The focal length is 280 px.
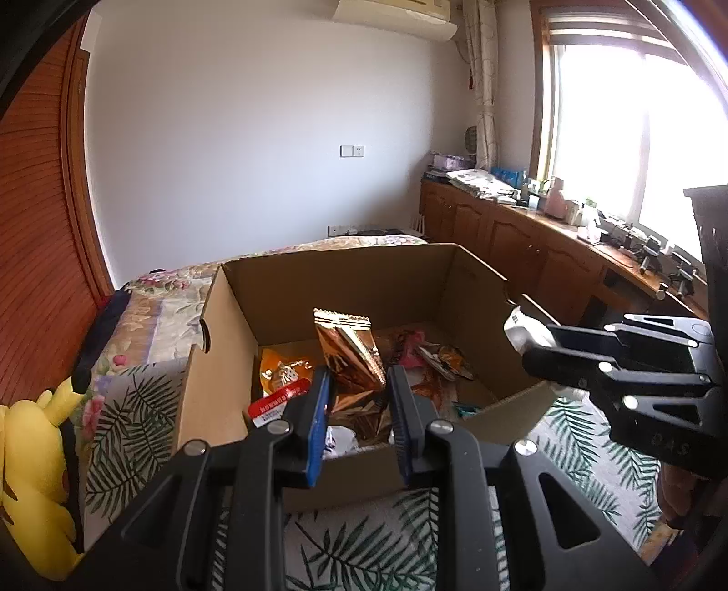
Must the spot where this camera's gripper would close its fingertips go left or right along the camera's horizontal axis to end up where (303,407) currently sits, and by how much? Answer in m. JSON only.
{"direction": "left", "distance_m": 0.020}

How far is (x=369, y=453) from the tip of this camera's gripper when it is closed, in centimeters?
4.1

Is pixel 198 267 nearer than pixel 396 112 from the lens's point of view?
Yes

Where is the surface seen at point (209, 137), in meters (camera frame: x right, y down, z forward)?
(-0.979, -1.059, 1.366)

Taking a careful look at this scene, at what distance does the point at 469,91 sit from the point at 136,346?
2.692 m

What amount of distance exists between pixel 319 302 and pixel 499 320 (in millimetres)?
215

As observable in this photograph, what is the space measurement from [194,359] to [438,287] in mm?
318

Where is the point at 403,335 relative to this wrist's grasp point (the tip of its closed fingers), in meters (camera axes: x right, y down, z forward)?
(0.052, 0.008, 0.217)

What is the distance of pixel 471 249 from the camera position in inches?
68.07

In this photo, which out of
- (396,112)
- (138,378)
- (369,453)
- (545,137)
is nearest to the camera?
(369,453)

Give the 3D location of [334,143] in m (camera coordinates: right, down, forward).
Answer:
(-0.189, -1.096, 1.705)

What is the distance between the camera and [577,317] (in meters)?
1.040

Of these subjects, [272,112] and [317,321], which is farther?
[272,112]

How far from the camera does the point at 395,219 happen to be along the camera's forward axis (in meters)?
2.201

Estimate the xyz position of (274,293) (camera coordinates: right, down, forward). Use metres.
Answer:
(-0.104, -0.009, 0.320)

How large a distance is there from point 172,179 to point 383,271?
1.840 metres

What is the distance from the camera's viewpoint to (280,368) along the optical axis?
0.297 metres

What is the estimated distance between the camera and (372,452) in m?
0.122

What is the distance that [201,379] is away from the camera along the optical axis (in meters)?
0.166

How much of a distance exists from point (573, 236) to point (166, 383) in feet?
4.986

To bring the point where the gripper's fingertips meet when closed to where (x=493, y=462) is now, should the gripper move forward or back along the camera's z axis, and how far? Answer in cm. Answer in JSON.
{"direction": "back", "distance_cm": 6.5}

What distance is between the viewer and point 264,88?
4.333 feet

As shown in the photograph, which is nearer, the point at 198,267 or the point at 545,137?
the point at 198,267

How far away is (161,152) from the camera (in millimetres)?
1270

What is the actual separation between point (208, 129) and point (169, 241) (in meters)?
0.827

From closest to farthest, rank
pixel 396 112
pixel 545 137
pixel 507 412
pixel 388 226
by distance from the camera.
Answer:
pixel 507 412
pixel 545 137
pixel 396 112
pixel 388 226

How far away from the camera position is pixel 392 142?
1.833 m
